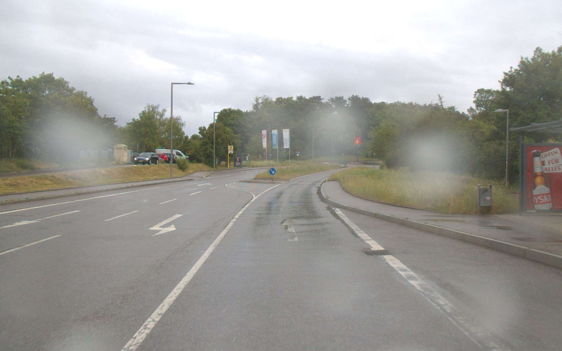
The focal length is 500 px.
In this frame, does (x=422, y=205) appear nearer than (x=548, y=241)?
No

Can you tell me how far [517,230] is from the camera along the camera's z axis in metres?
10.7

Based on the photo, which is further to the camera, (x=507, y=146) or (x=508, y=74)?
(x=508, y=74)

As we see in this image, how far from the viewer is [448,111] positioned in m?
51.2

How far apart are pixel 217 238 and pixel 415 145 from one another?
42.9 meters

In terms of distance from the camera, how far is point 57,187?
25170mm

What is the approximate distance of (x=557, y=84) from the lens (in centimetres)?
3022

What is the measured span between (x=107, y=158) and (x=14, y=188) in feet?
109

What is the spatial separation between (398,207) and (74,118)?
127ft

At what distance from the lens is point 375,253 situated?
9395 millimetres

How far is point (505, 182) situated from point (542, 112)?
13505mm

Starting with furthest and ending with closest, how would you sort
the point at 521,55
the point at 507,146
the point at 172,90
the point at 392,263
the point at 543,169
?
1. the point at 172,90
2. the point at 521,55
3. the point at 507,146
4. the point at 543,169
5. the point at 392,263

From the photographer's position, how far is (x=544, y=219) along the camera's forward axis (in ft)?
42.0

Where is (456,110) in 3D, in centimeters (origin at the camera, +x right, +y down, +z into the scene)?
(1741, -615, 4929)

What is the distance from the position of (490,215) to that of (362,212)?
15.0ft

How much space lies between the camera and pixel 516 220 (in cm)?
1280

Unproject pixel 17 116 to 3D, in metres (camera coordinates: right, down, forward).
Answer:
(-20.41, -4.32, 38.95)

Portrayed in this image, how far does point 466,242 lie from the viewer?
33.6 ft

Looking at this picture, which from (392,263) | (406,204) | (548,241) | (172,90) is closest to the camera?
(392,263)

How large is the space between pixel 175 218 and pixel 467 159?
28.3 m

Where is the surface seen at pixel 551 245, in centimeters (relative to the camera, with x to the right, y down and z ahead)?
(475, 118, 870)

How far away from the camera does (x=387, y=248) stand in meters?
9.84
